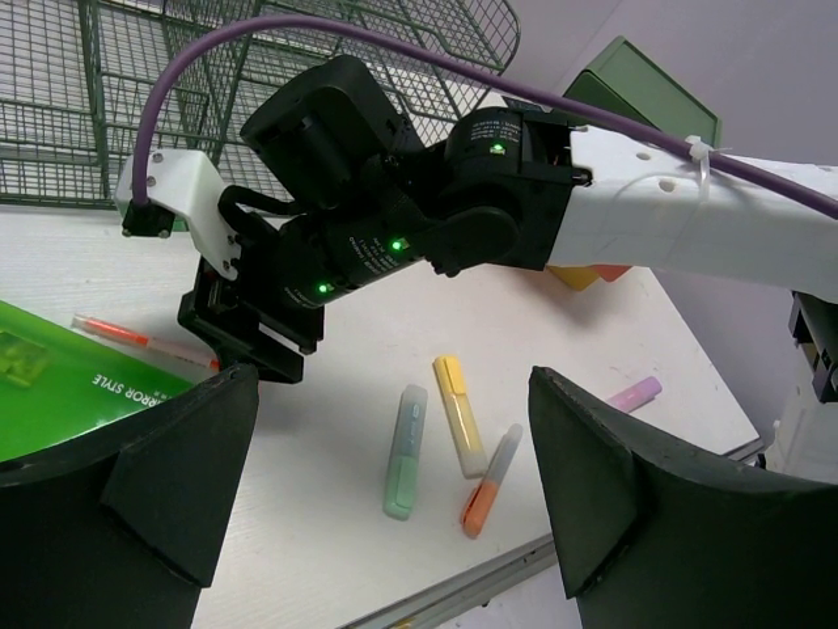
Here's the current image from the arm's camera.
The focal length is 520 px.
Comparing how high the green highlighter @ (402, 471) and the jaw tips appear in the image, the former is lower.
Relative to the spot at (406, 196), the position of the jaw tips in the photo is lower.
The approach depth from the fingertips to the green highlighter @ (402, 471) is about 8.9 centimeters.
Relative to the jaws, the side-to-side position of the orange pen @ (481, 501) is 6.6 centimeters right.
